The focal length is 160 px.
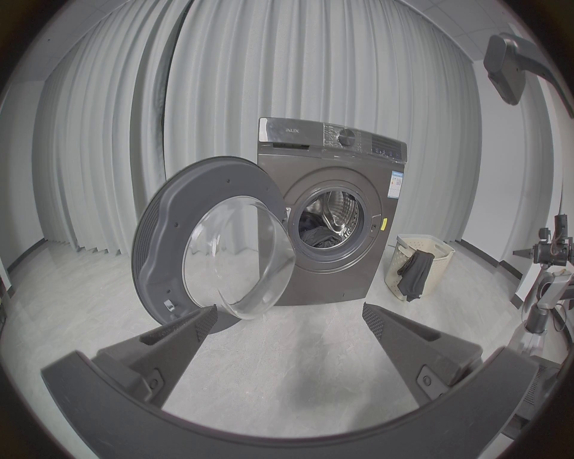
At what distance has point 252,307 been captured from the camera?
1.241ft

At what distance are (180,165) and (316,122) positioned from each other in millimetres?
934

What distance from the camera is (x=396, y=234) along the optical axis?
4.426ft

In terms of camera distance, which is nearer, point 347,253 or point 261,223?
point 261,223

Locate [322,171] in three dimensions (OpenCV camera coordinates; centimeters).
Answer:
(12.5, -19.8, 52.0)

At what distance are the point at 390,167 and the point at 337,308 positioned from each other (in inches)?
28.64

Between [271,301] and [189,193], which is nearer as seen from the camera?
[189,193]

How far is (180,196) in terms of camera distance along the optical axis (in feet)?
0.70

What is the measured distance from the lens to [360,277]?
0.72 m

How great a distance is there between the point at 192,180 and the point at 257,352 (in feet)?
2.16

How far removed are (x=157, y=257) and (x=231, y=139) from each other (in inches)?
37.65

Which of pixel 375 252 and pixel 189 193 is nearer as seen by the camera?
pixel 189 193

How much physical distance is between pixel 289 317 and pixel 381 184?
73.2 centimetres

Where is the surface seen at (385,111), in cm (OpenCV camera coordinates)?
(76.3, -91.1, 89.3)

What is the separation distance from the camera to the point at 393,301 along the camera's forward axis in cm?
77.3

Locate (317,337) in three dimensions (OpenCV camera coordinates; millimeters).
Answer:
(137, 492, 600)

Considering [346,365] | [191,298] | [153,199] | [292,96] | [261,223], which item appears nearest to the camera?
[153,199]

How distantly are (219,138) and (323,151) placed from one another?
754mm

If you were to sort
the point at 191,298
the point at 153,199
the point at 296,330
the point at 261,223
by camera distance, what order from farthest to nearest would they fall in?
the point at 296,330 > the point at 261,223 > the point at 191,298 > the point at 153,199

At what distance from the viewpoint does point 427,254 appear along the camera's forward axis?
2.037 feet

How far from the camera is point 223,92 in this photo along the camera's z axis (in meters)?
0.74

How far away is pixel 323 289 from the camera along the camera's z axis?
725 millimetres

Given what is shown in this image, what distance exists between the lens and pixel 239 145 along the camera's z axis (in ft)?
3.09
